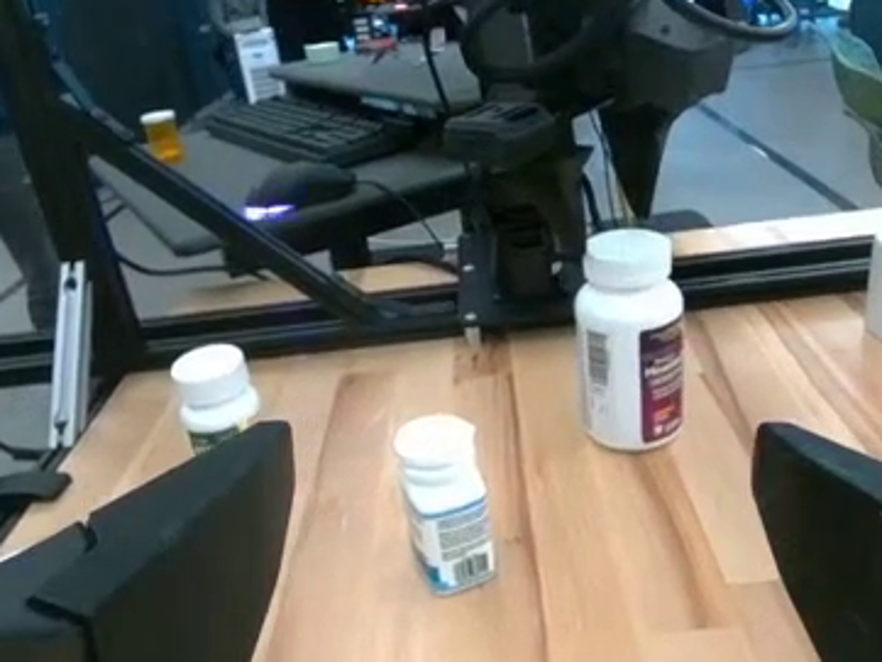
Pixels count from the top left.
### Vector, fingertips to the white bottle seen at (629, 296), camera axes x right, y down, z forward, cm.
(8.8, -3.0, 35.3)

